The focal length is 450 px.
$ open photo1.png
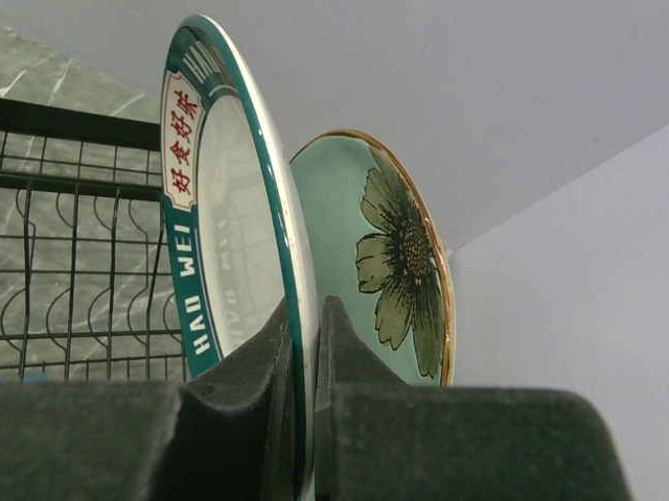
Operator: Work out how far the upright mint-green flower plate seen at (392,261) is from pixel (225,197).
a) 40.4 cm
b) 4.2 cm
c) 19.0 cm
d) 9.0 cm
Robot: d
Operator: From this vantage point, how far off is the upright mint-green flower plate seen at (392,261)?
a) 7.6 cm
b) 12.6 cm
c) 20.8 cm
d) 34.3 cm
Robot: c
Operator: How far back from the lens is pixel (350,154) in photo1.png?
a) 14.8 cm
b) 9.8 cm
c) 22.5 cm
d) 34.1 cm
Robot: c
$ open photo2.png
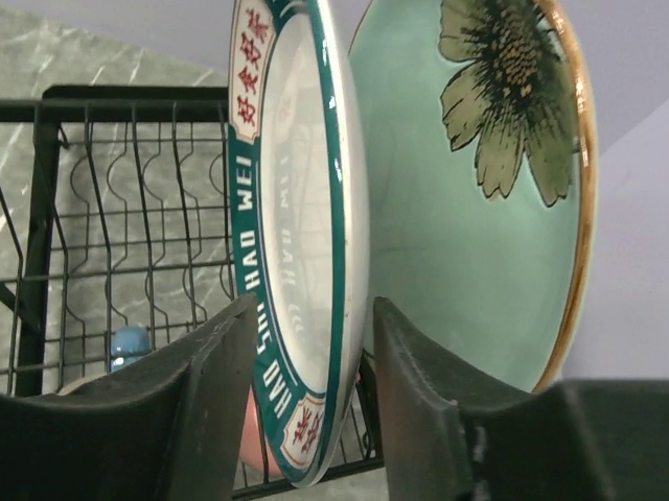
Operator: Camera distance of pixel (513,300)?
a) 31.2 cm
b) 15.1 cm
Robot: b
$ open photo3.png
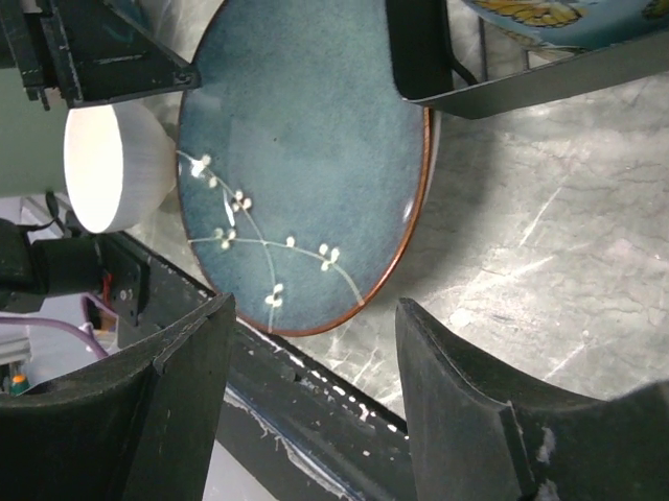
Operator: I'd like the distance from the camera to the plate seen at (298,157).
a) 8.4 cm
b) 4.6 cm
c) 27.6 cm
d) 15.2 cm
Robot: c
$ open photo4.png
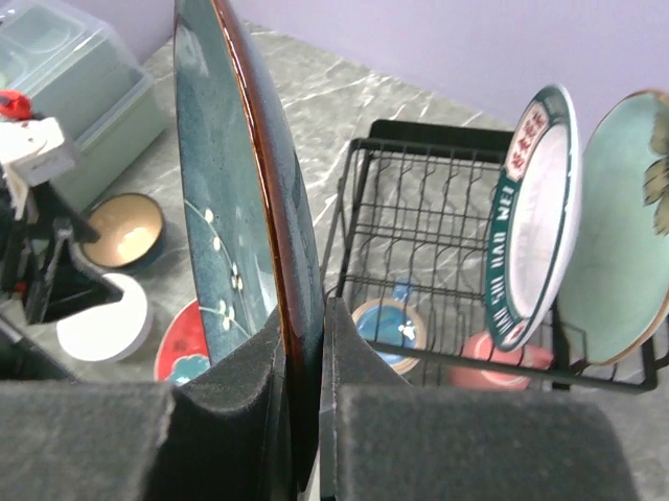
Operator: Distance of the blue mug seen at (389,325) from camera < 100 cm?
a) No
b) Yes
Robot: b
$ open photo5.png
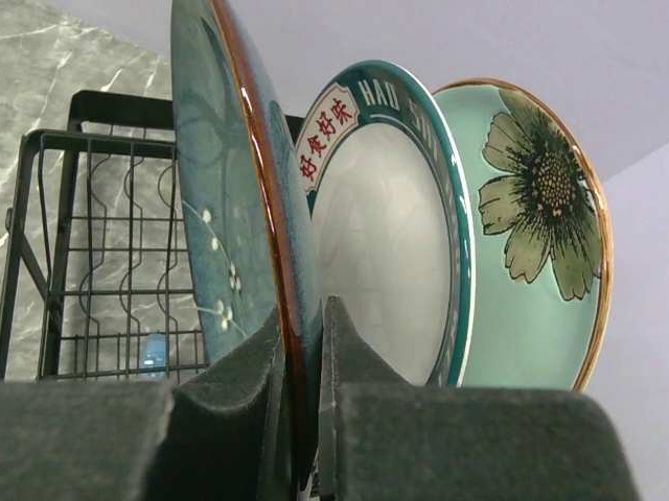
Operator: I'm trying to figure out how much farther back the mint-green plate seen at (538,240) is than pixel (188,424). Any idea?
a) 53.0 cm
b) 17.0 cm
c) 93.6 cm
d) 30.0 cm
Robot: b
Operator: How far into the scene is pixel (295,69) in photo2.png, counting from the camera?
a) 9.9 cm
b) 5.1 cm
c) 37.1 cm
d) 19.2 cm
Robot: d
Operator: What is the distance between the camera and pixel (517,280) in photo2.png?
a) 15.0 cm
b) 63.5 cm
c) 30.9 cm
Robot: a
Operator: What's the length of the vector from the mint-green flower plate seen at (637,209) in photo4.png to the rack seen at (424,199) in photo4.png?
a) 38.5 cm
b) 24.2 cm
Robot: a
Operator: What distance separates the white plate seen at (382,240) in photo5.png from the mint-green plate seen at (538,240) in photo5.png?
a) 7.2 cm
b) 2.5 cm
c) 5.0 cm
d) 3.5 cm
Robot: a
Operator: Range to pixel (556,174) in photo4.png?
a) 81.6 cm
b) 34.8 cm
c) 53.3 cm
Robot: b
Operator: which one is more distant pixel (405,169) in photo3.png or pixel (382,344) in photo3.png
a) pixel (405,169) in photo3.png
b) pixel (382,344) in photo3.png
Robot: b
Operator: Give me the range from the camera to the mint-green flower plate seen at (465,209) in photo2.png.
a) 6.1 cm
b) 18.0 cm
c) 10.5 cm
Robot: b
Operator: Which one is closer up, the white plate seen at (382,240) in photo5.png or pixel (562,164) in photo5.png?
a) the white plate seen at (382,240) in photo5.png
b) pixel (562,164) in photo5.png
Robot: b
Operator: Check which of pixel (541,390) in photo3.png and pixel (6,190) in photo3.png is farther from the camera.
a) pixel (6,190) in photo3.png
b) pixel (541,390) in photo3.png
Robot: a
